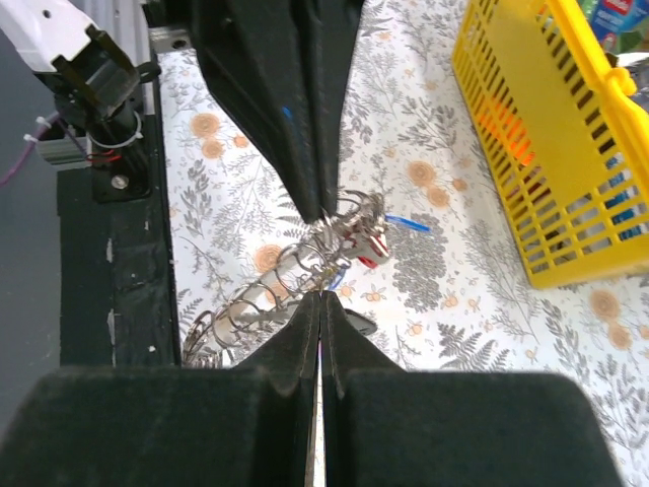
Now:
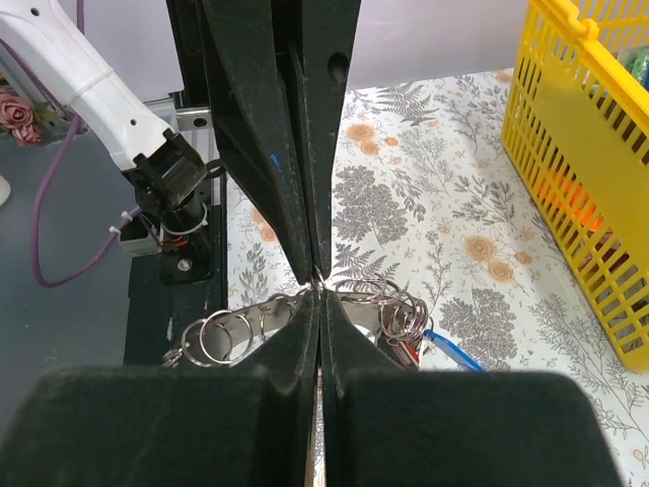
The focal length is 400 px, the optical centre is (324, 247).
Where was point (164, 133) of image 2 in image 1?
[87, 30]
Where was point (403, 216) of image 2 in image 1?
[349, 137]
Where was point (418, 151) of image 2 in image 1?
[368, 66]
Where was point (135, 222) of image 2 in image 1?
[54, 129]
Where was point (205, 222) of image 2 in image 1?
[139, 135]
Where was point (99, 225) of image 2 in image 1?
[10, 132]
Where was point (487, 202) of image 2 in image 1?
[431, 127]
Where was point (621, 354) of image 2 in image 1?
[529, 274]
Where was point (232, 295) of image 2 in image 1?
[175, 215]
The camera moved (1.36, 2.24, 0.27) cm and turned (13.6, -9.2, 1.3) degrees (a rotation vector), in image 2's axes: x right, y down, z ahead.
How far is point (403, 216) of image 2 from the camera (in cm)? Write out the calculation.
Match in image 1: (349, 137)
Lens distortion: small
Without the rotation = (349, 137) rotated by (-13.6, 9.2, -1.3) degrees = (411, 232)
Shift in y = 232 - 216 = 16 px
Pixels from centre = 232 - 247 = -15 px
Depth = (focal length · move down - pixels from centre · move ahead) / shift = (400 · 2.24 - (-15) · 0.27) / 16 = (896 - (-4.05)) / 16 = 900.05 / 16 = 56.3 cm
